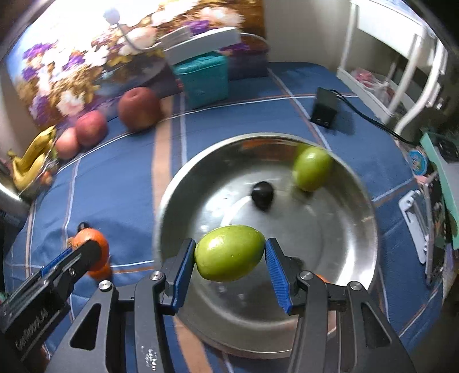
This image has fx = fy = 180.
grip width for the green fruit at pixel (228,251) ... 1.9in
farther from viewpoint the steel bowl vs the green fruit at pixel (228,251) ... the steel bowl
